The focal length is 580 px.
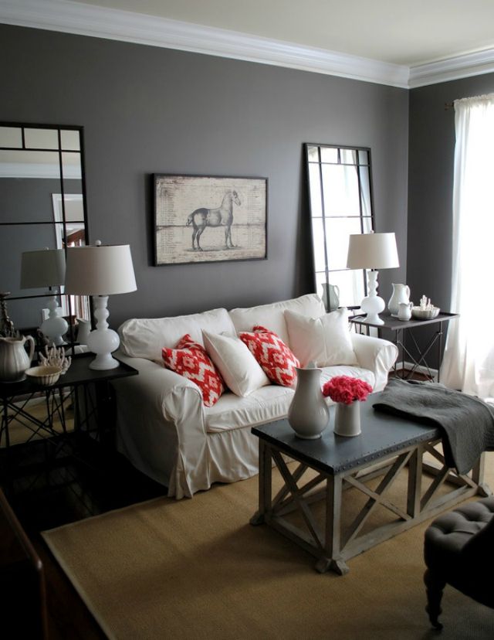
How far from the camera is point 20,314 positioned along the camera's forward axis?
3518 millimetres

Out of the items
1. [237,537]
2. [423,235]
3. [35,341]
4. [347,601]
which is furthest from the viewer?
[423,235]

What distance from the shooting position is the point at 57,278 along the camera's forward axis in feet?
11.8

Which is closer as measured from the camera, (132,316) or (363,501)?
(363,501)

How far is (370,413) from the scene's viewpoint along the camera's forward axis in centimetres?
303

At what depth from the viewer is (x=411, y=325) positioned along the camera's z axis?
448 cm

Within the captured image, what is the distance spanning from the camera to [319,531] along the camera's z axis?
280 cm

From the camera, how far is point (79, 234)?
368 centimetres

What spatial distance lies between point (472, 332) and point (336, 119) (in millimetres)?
2123

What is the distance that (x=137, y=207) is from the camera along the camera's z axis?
3.92m

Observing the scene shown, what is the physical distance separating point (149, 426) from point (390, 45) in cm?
341

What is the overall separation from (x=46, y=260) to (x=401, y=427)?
7.49ft

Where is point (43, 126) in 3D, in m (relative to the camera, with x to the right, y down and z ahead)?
(-1.22, -1.16, 3.48)

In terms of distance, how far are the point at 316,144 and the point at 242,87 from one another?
2.59 ft

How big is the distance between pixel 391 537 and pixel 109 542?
1.34 metres

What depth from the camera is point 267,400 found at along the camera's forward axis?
348 centimetres

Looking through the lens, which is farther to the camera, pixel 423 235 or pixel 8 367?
pixel 423 235

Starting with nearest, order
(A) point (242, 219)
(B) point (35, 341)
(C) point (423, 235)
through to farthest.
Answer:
(B) point (35, 341) < (A) point (242, 219) < (C) point (423, 235)

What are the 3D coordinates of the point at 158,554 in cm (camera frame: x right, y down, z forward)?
(-41, 108, 267)

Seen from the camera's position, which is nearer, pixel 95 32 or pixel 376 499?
pixel 376 499

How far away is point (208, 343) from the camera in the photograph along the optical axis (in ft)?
11.9

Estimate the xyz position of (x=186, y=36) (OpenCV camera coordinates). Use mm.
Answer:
(-409, -1909, 3920)

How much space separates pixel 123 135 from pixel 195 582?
108 inches
